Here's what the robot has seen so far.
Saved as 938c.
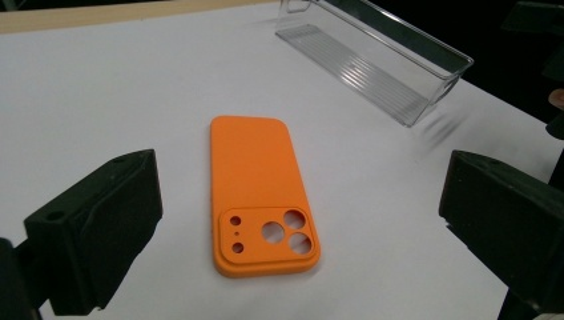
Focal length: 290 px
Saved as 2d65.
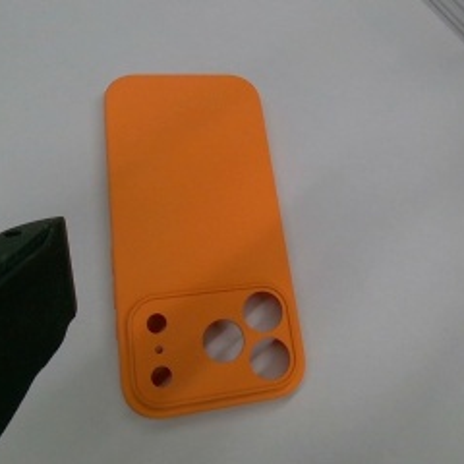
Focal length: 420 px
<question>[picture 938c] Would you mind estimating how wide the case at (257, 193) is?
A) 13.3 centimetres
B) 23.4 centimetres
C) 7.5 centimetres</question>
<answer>C)</answer>
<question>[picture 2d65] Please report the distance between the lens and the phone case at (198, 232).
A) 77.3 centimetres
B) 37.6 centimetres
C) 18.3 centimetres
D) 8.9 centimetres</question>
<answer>C)</answer>
